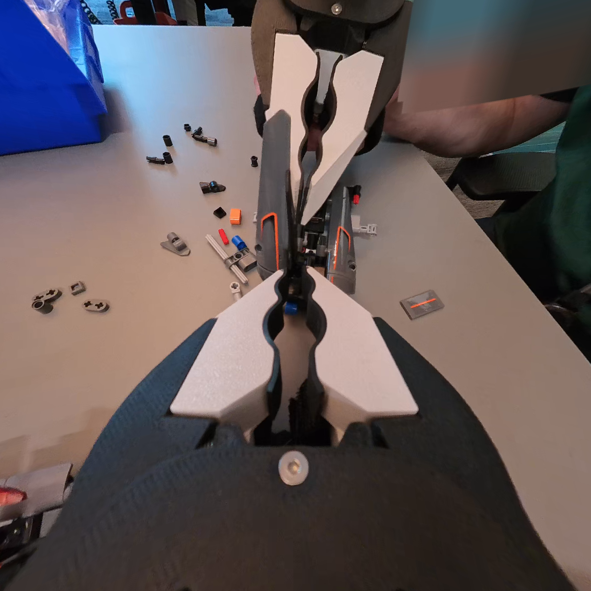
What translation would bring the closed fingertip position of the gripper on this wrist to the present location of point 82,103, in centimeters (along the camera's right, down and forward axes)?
(-18.9, -15.5, 6.8)

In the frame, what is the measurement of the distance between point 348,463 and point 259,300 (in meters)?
0.068

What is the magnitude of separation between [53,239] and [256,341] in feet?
0.717

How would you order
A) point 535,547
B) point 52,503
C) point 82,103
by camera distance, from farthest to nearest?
point 82,103 > point 52,503 > point 535,547

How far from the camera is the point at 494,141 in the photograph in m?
0.320

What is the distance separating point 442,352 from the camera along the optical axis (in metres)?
0.181

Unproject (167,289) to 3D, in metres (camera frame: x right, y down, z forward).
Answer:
(-0.095, -0.004, 0.184)

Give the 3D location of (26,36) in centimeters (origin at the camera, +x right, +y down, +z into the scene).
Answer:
(-19.1, -18.4, 17.6)

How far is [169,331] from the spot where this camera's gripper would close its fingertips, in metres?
0.097

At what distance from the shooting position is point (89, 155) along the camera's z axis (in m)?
0.244

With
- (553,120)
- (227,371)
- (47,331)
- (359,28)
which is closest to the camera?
(227,371)

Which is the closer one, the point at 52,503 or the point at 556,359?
the point at 52,503

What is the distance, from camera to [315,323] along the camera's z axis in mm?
103

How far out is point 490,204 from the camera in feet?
4.517

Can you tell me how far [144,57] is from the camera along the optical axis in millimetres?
344

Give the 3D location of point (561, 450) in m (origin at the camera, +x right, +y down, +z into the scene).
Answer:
(0.167, 0.098, 0.156)

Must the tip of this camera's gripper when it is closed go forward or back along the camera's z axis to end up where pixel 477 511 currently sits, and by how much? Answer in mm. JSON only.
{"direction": "back", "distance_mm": 108}

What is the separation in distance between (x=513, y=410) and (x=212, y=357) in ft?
0.660

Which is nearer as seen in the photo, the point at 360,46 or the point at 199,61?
the point at 360,46

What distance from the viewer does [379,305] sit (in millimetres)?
194

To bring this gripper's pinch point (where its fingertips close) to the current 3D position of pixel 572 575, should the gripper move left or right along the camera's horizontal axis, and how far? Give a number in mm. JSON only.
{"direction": "right", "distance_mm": 143}

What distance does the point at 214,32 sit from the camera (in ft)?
1.319

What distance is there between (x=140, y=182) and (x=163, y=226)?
62 mm

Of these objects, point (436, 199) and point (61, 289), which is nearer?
point (61, 289)

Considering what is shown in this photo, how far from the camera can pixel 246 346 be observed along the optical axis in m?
0.082

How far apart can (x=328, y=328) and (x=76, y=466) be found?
156 mm

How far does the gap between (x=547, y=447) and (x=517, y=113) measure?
1.209 feet
